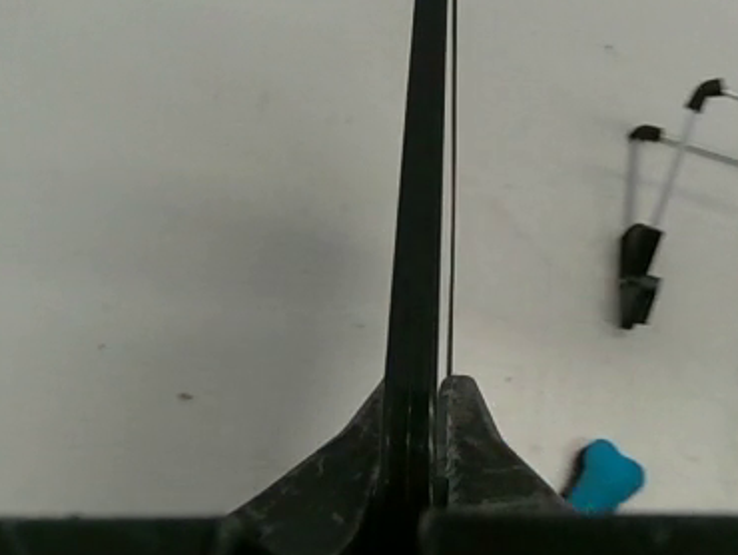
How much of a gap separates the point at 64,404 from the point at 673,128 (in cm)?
45.4

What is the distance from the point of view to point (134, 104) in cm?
52.3

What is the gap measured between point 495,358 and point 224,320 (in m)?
0.163

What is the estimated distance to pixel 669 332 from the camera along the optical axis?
0.498 metres

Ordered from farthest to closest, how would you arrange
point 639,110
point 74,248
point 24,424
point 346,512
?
1. point 639,110
2. point 74,248
3. point 24,424
4. point 346,512

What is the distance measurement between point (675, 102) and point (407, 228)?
1.797ft

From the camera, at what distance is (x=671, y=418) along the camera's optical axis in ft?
1.549

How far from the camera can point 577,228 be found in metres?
0.525

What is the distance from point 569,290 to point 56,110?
343mm

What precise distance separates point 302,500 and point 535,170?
0.481 m

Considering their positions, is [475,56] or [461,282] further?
[475,56]

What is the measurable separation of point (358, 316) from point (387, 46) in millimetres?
212

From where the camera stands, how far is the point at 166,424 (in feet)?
1.433

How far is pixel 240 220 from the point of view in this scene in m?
0.495

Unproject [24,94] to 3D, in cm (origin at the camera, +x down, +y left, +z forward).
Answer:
(-11.3, 21.2, 51.6)

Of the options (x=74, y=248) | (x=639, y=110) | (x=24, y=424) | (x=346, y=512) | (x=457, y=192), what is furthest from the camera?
(x=639, y=110)

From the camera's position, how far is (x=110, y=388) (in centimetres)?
44.2

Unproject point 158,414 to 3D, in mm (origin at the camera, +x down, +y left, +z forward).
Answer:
(75, 113, 438)

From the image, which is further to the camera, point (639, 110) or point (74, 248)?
point (639, 110)

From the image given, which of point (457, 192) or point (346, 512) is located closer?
point (346, 512)

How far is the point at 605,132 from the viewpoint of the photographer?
564 mm

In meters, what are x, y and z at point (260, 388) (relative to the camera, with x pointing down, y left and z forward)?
(0.063, 0.060, 0.451)

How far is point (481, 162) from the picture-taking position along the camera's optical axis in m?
0.538
